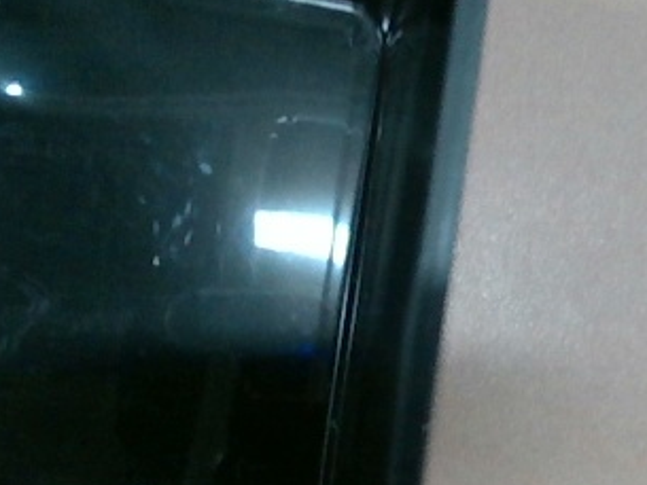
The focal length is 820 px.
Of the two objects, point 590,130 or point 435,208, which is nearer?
point 435,208

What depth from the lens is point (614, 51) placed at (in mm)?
181

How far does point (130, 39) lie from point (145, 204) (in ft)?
0.114

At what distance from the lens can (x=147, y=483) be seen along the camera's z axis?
0.572ft

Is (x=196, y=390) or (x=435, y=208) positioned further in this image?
(x=196, y=390)

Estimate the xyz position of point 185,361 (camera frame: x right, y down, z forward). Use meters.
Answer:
(-0.028, 0.025, 0.176)

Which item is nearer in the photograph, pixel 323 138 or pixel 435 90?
pixel 435 90

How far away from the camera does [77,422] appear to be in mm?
176

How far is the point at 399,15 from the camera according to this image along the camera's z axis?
16.0 cm

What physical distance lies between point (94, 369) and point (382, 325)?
0.344 feet

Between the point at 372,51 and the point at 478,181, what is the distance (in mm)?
36

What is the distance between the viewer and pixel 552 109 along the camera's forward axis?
0.181 meters

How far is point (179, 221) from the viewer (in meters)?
0.179

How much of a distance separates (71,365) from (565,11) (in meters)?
0.131

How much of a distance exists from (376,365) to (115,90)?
115 millimetres

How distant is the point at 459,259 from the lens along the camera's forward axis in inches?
7.01

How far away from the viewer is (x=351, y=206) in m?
0.178

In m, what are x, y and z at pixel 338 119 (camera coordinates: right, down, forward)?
(0.004, -0.026, 0.180)

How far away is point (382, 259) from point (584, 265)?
80 millimetres

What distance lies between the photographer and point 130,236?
0.179 meters

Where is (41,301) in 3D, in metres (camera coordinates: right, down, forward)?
(-0.058, 0.013, 0.178)
